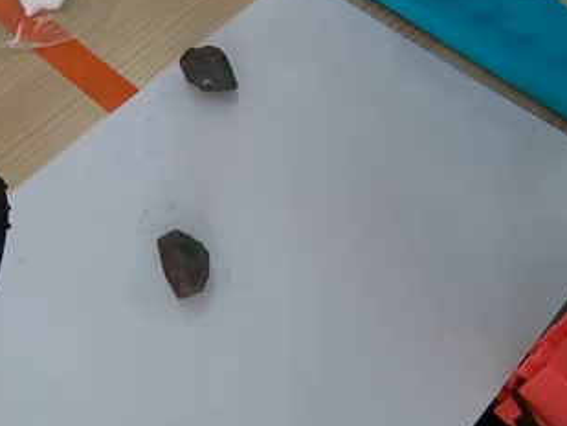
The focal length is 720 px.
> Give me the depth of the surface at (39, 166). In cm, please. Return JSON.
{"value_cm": 32.6}
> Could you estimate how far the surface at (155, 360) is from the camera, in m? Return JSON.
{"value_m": 0.285}
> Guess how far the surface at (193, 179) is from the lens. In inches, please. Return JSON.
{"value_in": 12.9}
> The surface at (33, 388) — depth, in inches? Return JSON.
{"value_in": 10.9}
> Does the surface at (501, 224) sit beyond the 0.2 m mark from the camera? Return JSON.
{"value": true}
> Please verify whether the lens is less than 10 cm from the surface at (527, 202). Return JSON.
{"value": false}
